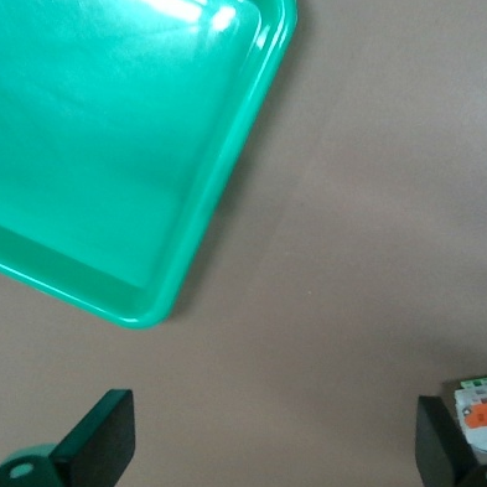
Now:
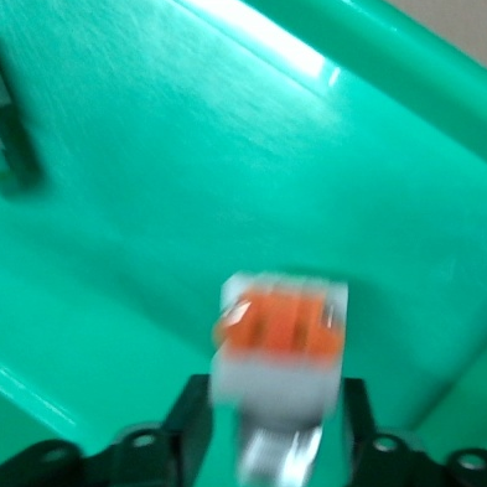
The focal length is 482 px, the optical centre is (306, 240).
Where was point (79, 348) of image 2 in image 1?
out of view
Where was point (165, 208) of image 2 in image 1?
[19, 39]
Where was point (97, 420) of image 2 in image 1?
[8, 202]
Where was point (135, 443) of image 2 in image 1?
on the gripper
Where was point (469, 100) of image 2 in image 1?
out of view
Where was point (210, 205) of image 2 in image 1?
[47, 31]
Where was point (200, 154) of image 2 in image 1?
out of view
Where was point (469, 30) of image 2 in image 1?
out of view
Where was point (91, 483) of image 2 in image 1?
on the gripper
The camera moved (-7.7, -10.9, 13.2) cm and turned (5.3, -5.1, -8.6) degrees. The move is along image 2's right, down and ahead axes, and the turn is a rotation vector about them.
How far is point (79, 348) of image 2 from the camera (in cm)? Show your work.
In image 1: out of view, so can't triangulate
Depth by eye ≈ 21.8 cm
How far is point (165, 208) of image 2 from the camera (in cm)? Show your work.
In image 1: (19, 39)
Lens distortion: small
With the camera's turn undone = (19, 39) rotated by (-5.3, 5.1, 8.6) degrees = (110, 63)
Parallax in y = 63 - 208 = -145 px
Pixels from centre = 63 - 240 = -177 px
Depth = (focal length · move down - pixels from centre · move ahead) / parallax = (482 · (-10.9) - (-177) · 13.2) / (-145) = (-5253.8 - (-2336.4)) / (-145) = -2917.4 / (-145) = 20.1 cm
